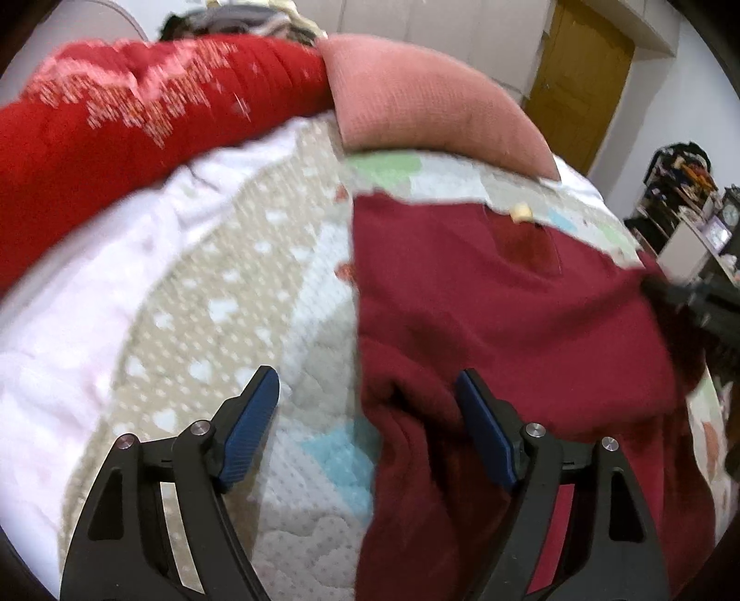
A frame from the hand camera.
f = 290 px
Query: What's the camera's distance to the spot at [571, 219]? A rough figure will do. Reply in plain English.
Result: Looking through the camera, the spot at [571, 219] is about 14 inches away.
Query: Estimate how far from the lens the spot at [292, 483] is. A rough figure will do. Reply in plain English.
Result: The image puts the spot at [292, 483] at a depth of 4 inches.
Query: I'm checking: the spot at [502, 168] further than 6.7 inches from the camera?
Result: yes
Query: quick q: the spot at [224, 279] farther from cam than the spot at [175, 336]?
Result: yes
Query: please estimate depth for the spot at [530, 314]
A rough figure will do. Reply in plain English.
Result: The spot at [530, 314] is at a depth of 6 inches.
